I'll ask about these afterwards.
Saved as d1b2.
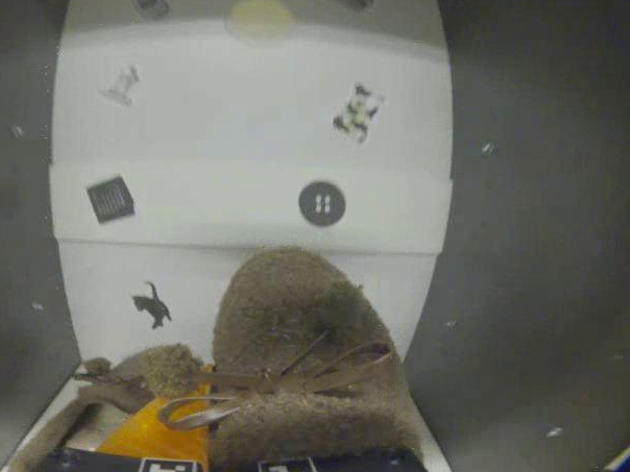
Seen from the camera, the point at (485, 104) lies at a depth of 232 millimetres.
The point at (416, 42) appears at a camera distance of 253 millimetres.
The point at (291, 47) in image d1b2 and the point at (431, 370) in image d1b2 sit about 348 millimetres from each other.
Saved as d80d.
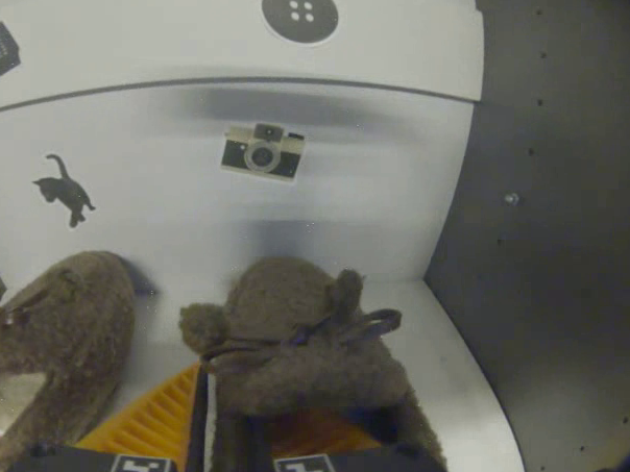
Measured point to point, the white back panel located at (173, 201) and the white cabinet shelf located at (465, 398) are 214 millimetres apart.
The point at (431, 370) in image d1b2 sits 287 millimetres from the camera.
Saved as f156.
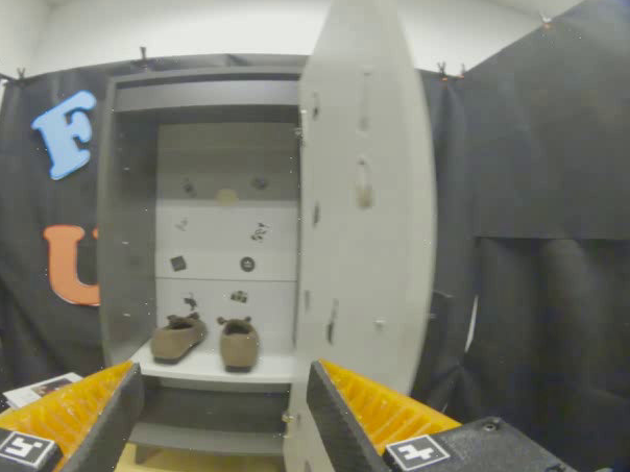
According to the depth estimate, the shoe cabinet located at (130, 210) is 614 millimetres from the camera.
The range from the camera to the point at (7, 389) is 732 millimetres.
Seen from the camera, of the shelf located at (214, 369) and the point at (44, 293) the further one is the point at (44, 293).
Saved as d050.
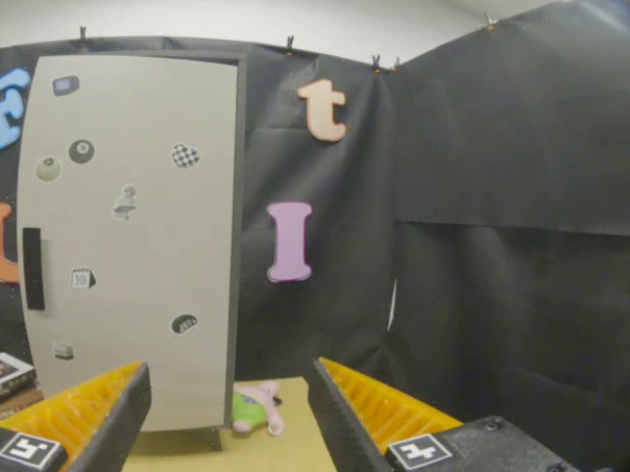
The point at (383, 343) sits 1260 millimetres from the camera.
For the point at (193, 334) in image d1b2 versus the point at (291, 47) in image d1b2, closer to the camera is the point at (291, 47) in image d1b2.
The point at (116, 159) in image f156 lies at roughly 532 millimetres from the camera.
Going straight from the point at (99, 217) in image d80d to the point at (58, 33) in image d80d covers 130 millimetres.
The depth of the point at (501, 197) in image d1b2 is 229 millimetres.
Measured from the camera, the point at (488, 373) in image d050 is 831 millimetres away.
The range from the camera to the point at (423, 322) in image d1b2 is 314 millimetres.
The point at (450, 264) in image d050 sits 1025 millimetres from the camera.
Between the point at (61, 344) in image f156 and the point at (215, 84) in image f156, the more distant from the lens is the point at (61, 344) in image f156.
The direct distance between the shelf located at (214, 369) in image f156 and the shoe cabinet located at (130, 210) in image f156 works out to 409 millimetres.
